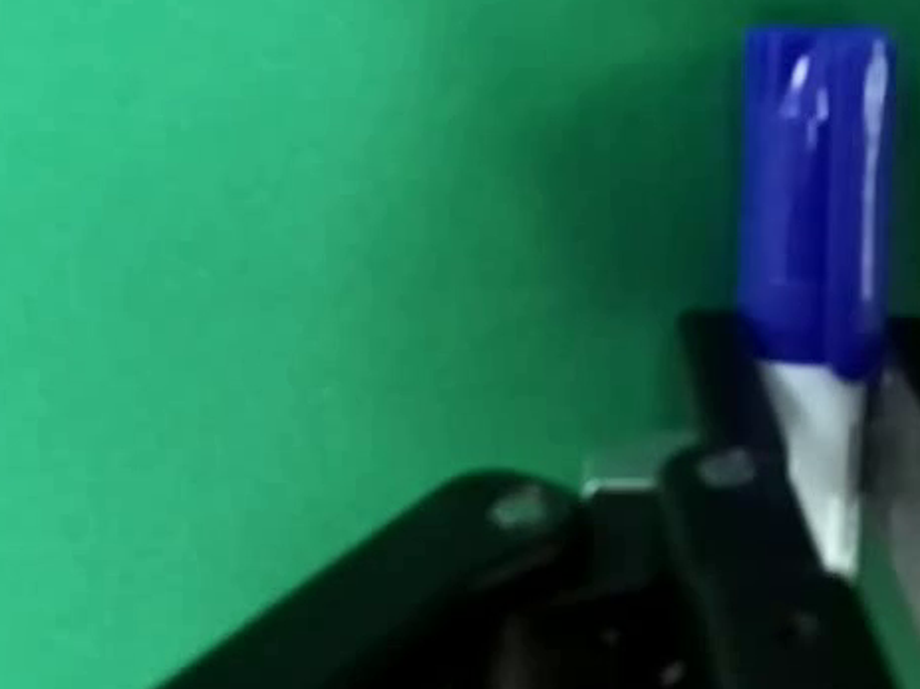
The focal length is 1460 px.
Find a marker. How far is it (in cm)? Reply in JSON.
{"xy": [815, 72], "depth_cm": 15.6}
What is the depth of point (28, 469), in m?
0.179
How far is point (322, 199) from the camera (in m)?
0.171
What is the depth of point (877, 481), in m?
0.160
